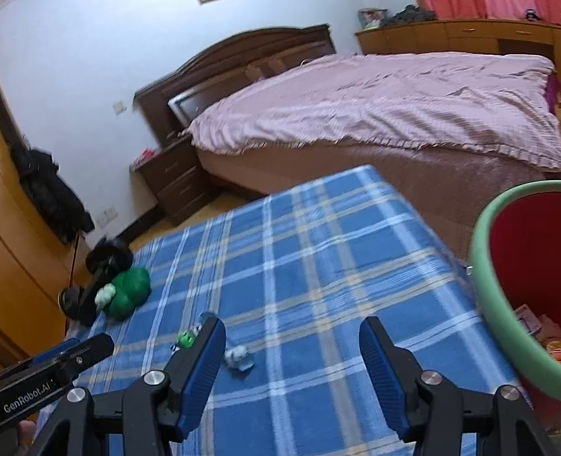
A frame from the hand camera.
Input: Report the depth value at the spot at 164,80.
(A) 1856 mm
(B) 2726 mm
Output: A
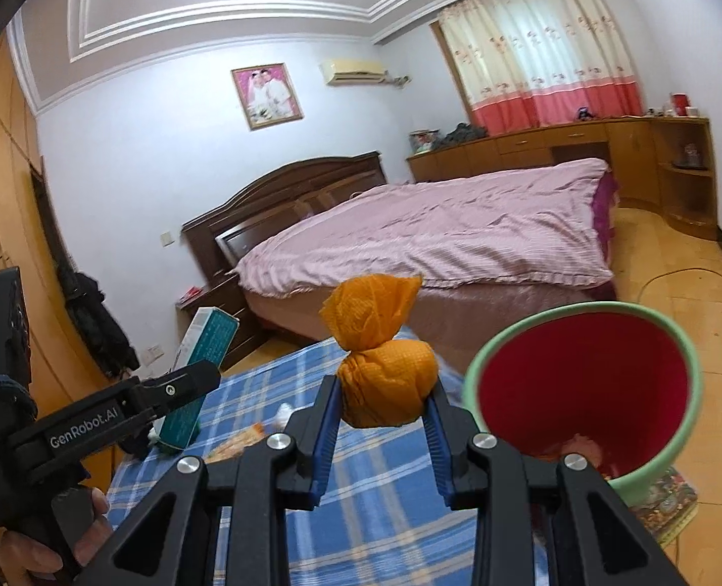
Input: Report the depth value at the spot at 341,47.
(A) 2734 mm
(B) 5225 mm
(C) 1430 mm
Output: A
